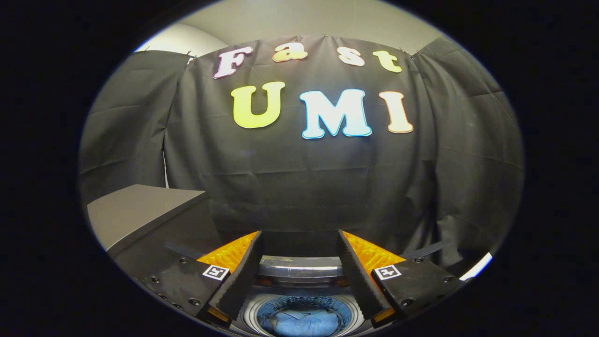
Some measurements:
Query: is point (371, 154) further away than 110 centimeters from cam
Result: Nope
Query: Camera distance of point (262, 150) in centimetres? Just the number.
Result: 78.7
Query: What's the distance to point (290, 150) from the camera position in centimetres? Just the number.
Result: 77.8
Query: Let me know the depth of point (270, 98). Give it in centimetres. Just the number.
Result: 74.0
